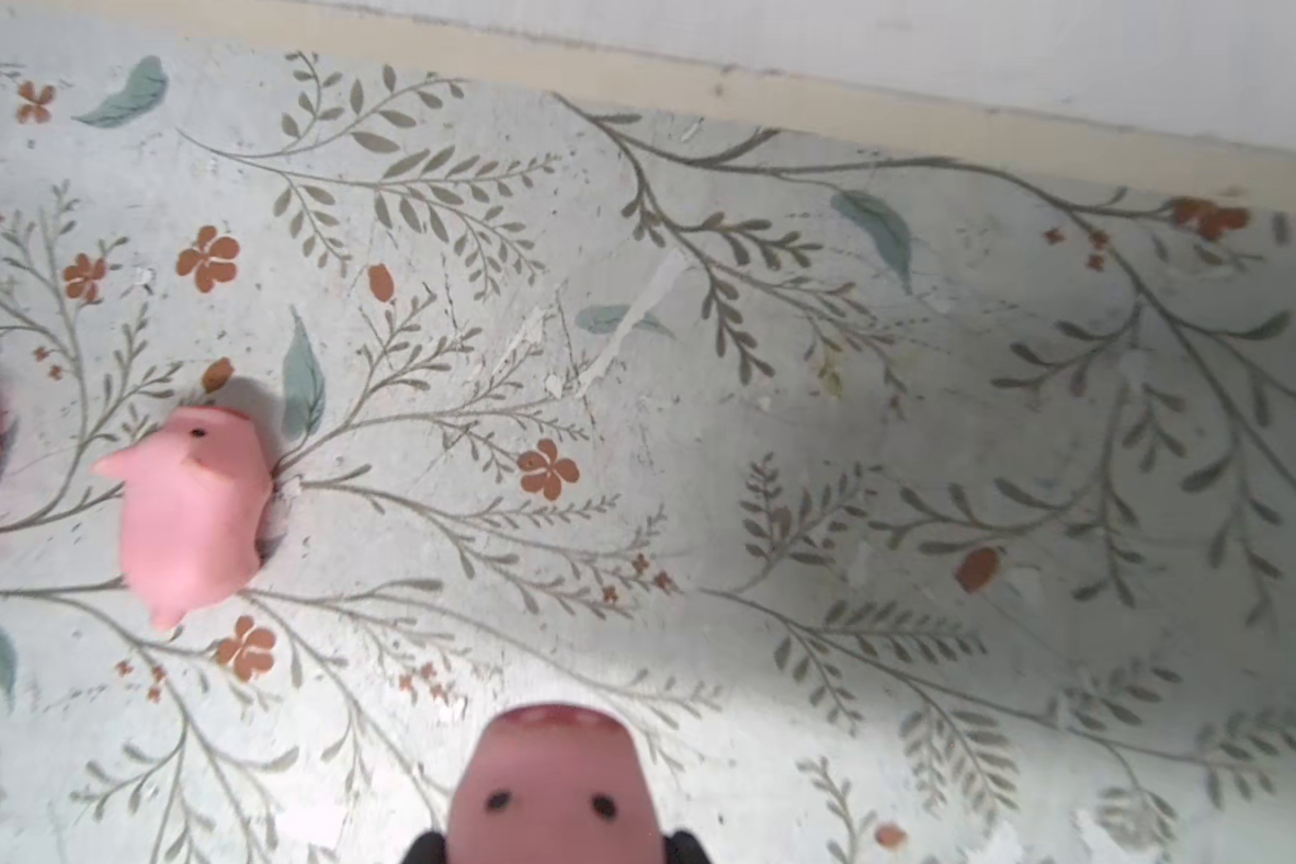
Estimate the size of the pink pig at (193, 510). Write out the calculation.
Actual size ≈ 3.9 cm
Edge pixels: (151, 435), (238, 589)
Size in pixels = √((238 − 151)² + (589 − 435)²) = 177 px
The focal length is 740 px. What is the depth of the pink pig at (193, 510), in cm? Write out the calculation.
Distance from the camera = focal length × actual size / size in pixels = 740 × 3.9 / 177 = 16.3 cm
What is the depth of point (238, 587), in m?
0.18
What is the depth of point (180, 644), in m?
0.19
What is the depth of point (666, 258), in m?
0.18
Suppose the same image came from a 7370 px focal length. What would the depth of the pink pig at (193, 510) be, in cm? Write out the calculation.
Distance from the camera = focal length × actual size / size in pixels = 7370 × 3.9 / 177 = 162.4 cm
